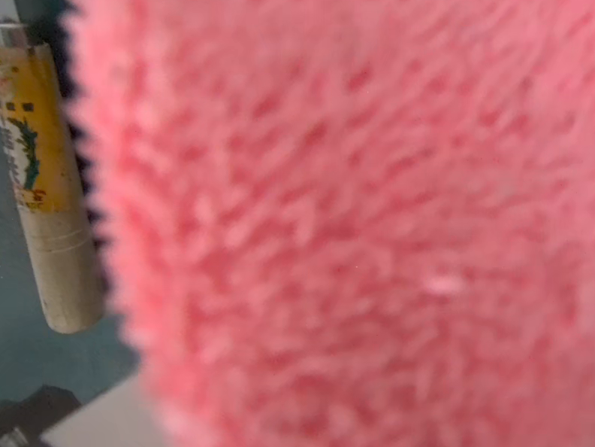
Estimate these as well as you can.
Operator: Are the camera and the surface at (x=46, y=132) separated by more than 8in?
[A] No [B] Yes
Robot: B
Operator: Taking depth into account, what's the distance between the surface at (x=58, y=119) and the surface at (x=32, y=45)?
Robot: 1in
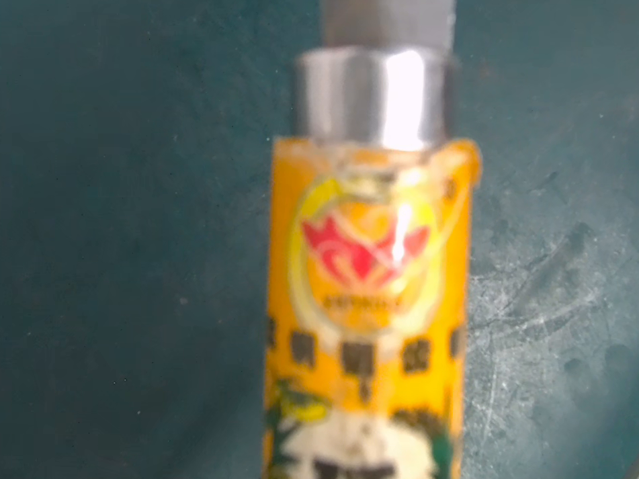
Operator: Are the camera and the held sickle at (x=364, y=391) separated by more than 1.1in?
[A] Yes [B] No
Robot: A
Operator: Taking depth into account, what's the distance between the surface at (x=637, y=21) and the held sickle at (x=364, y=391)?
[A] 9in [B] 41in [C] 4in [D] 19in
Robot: A
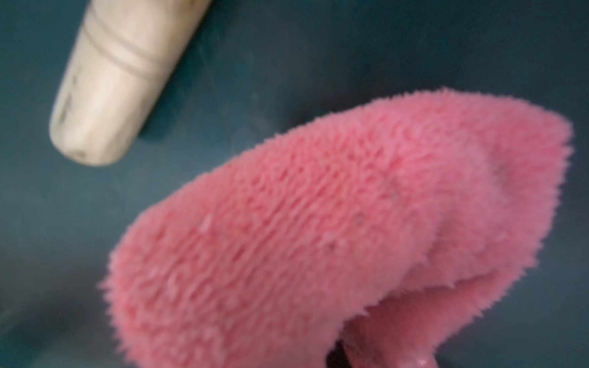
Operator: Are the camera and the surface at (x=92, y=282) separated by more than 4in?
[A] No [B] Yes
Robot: B
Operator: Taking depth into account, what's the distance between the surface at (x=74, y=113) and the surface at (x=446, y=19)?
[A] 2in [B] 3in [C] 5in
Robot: C
